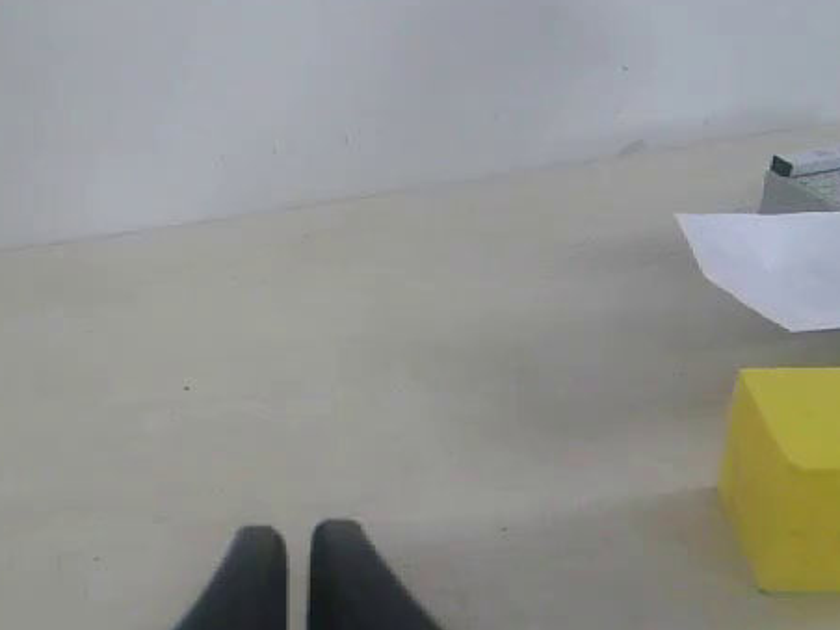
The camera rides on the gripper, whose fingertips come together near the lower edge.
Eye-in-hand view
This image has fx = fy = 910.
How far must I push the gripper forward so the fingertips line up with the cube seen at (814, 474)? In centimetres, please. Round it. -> 18
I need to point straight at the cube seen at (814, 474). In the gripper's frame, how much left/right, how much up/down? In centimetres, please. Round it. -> 17 right, then 7 down
